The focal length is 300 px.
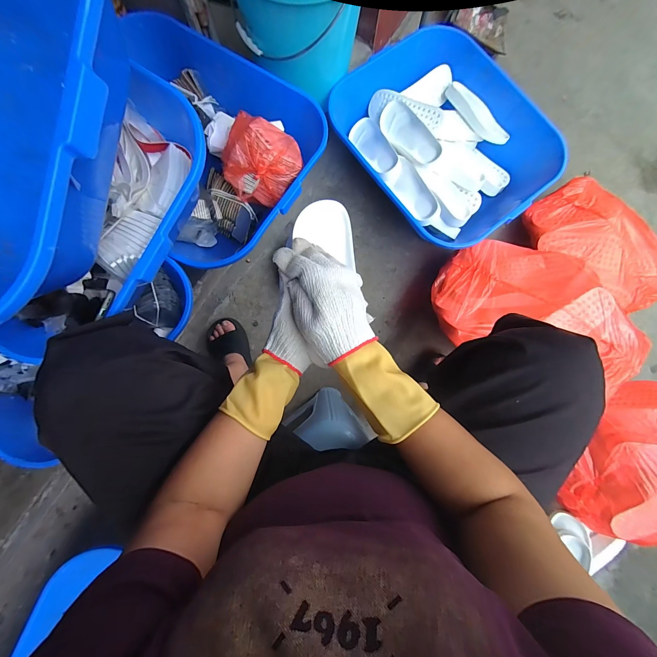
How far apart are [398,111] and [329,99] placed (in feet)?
0.672

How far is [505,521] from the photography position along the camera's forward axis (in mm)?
276

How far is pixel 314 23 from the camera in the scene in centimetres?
67.1

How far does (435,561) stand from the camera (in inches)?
7.81

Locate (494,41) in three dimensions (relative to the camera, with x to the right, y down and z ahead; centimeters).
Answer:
(61.0, -105.0, 108.9)

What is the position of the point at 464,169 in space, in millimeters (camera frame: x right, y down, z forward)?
(392, -458, 856)

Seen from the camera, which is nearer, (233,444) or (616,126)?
(233,444)

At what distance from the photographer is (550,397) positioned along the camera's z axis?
38.5 cm

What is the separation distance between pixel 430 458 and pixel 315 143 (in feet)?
2.572

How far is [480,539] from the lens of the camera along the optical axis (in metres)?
0.270

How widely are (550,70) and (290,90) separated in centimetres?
105.3

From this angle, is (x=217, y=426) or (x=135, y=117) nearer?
(x=217, y=426)

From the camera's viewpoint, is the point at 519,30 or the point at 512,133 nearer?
the point at 512,133

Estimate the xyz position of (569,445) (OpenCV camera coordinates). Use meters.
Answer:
(0.310, 0.150, 0.383)

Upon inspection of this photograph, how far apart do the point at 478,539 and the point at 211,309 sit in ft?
2.727

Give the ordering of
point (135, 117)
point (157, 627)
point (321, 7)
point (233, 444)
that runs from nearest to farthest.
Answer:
point (157, 627), point (233, 444), point (135, 117), point (321, 7)

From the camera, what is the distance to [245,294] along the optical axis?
0.915 m

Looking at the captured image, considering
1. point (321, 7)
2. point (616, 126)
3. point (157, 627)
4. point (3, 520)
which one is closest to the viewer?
point (157, 627)

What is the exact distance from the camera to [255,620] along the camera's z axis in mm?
167

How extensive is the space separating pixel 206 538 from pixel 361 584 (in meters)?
0.178

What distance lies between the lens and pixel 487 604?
183 millimetres

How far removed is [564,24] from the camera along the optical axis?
1.142 metres

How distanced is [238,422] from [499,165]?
43.42 inches
